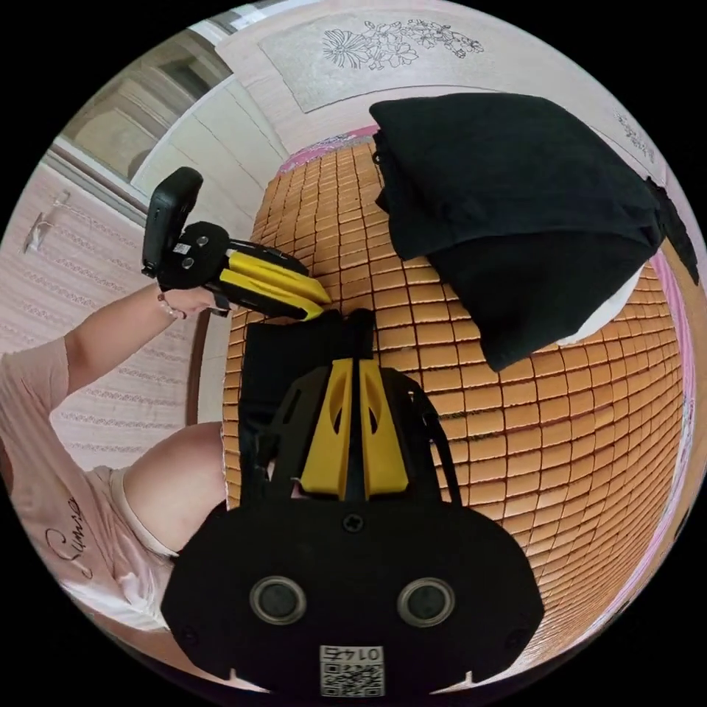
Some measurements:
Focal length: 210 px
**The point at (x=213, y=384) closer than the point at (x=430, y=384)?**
no

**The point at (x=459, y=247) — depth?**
15.1 cm

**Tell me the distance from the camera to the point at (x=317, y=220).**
31.7 cm

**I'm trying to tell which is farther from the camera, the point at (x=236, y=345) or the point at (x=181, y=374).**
the point at (x=181, y=374)

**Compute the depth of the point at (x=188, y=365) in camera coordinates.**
112.6 cm

